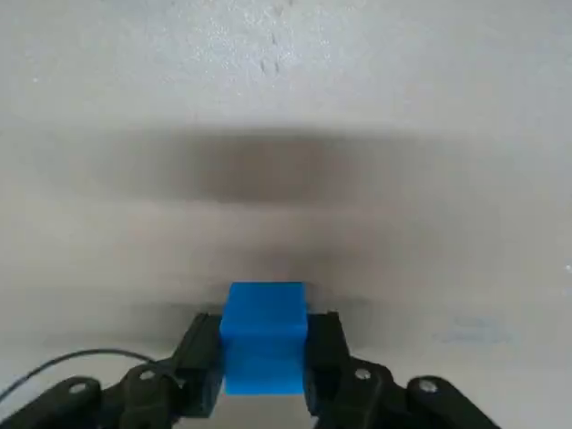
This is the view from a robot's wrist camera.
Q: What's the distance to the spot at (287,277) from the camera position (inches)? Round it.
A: Looks like 7 inches.
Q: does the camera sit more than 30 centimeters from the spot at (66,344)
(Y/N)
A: N
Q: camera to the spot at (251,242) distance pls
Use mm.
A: Close to 161 millimeters.
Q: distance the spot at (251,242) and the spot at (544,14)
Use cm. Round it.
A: It comes to 15 centimeters.
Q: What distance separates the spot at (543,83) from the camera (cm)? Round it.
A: Depth: 14 centimeters.
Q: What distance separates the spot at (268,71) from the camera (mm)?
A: The spot at (268,71) sits about 140 millimeters away.
